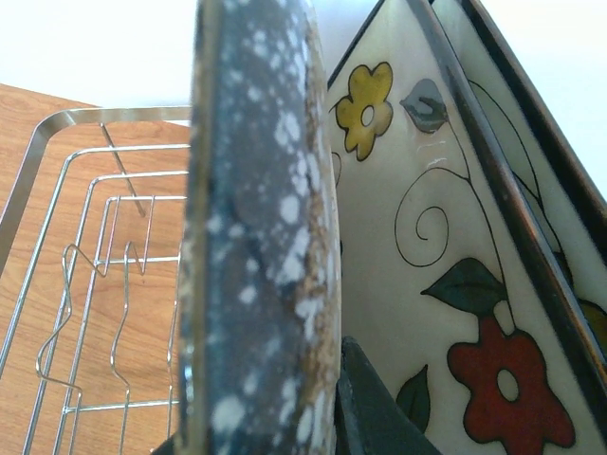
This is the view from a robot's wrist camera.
### Looking at this photo, what's the depth of the grey plate @ (256, 237) in inches?
Around 2.1 inches.

### Based on this photo, what's the distance between the point at (392, 91) and the grey plate @ (256, 237) in inches?
Around 5.8 inches.

### Which would the camera see as farther away: the point at (358, 375) or the point at (453, 300)?
The point at (453, 300).

### Need depth of the point at (518, 427) from the camera. Answer in inches.
Around 3.9 inches.

### From the camera's point of view, is the point at (392, 91) or the point at (488, 224) farther away?
The point at (392, 91).

